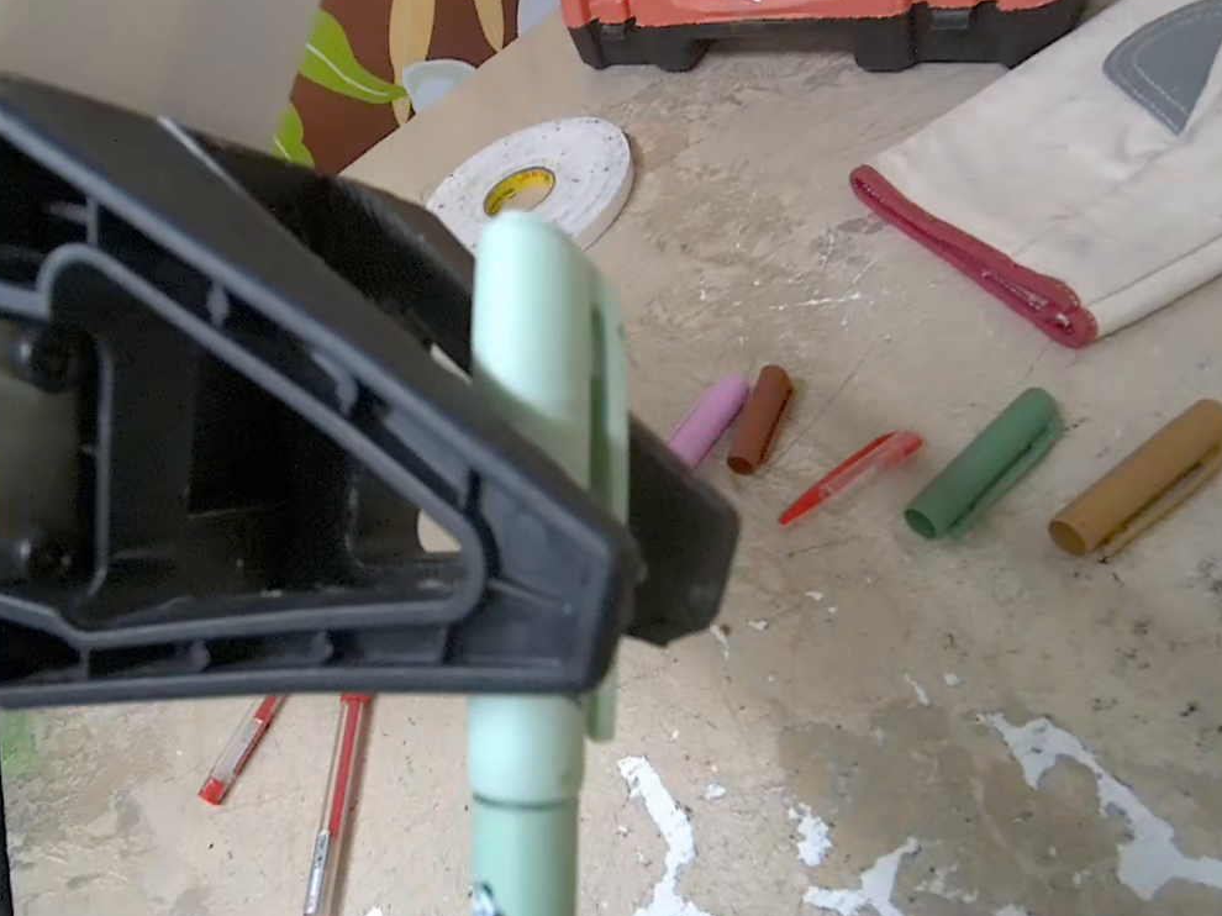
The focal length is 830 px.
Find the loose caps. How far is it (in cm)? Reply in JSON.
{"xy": [986, 462], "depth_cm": 25.6}
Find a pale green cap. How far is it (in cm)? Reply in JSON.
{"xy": [537, 342], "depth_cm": 8.6}
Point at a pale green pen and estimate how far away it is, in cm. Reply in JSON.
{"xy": [516, 853], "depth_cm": 8.6}
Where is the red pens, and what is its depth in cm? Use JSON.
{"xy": [337, 828], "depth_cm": 28.2}
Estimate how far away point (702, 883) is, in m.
0.232
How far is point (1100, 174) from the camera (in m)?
0.301
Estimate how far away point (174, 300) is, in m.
0.084
